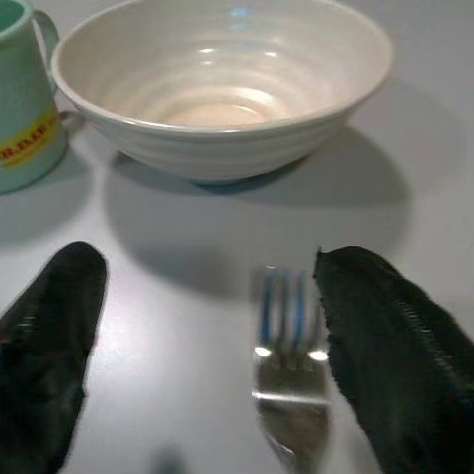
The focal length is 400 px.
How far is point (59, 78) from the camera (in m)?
0.181
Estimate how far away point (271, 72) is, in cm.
24.1
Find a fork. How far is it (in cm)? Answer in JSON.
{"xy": [290, 380], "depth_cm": 14.5}
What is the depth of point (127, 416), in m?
0.141
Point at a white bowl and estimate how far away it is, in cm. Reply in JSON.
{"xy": [222, 85], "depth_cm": 24.7}
